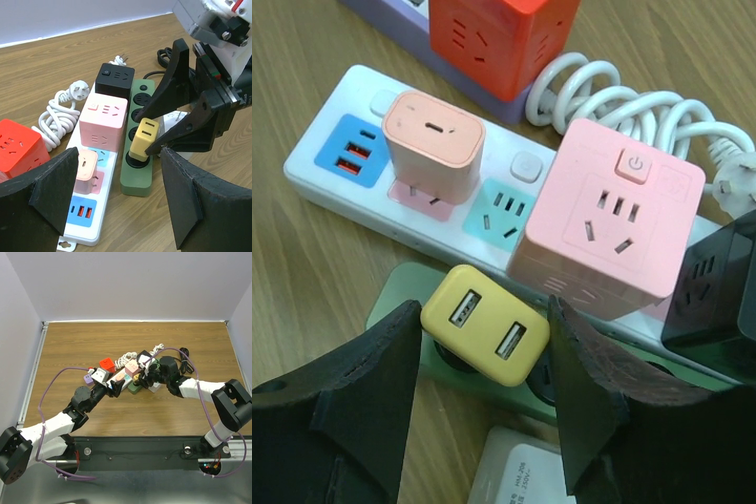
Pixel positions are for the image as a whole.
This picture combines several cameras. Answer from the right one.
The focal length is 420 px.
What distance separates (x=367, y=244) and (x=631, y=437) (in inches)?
8.01

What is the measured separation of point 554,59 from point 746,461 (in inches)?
9.47

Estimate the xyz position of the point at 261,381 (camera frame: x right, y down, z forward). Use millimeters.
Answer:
(-123, 66, 206)

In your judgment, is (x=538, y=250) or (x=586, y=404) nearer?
(x=586, y=404)

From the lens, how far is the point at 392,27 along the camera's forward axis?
0.262m

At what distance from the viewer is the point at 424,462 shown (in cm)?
20.4

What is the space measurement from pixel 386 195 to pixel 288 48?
0.140 m

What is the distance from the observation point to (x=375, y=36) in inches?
10.75

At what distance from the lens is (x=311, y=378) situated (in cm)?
8.0

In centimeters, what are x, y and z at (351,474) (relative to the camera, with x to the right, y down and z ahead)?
(-2.8, 4.1, 7.5)

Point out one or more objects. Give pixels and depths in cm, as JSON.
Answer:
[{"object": "yellow plug", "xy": [488, 329], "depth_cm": 13.3}]

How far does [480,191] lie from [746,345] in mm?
138

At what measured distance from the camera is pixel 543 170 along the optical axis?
0.732 ft

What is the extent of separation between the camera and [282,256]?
225mm

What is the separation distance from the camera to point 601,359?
89 millimetres

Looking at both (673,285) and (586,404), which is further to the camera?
(673,285)

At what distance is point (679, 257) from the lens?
0.153 metres
